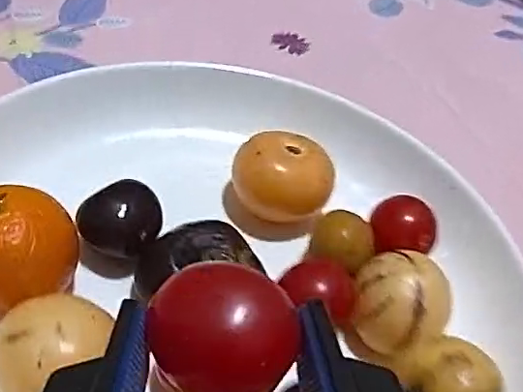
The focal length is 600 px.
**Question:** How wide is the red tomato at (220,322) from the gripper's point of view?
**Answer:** 2.9 cm

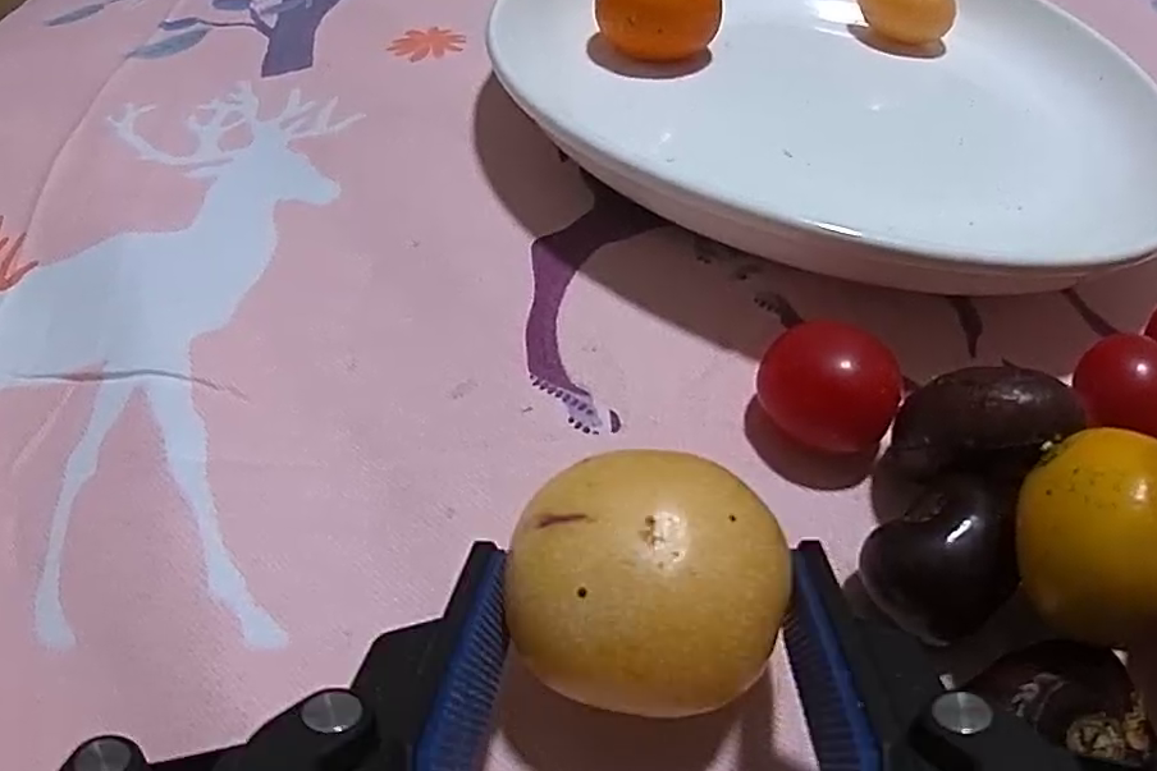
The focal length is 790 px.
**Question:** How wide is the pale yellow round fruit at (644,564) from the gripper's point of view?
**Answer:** 4.1 cm

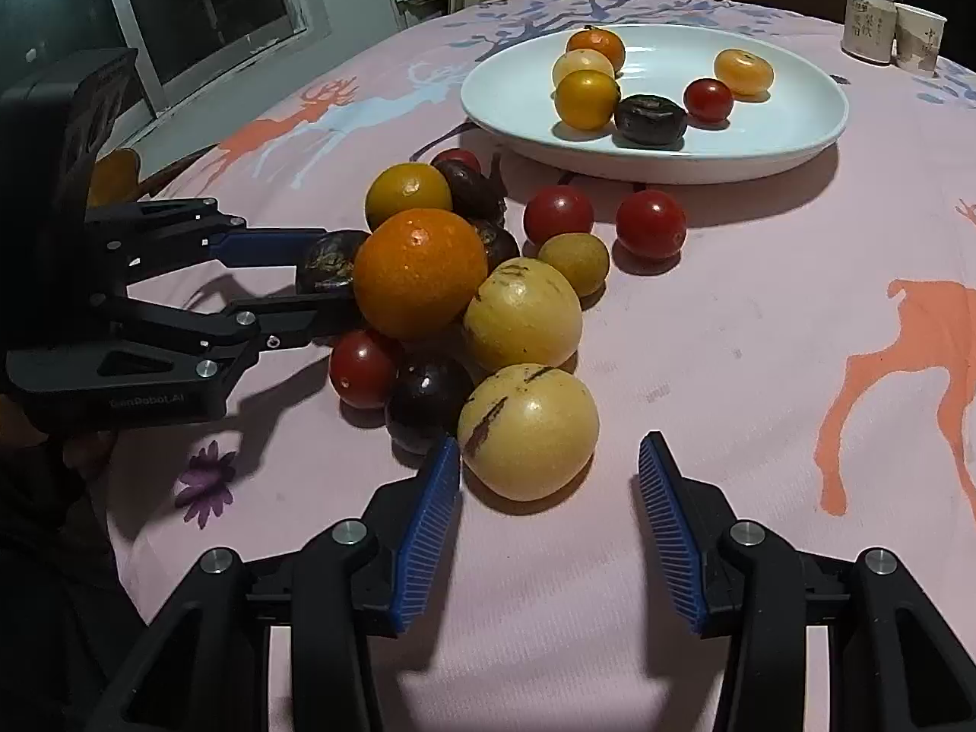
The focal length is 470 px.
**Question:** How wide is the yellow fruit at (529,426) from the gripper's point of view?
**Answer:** 3.8 cm

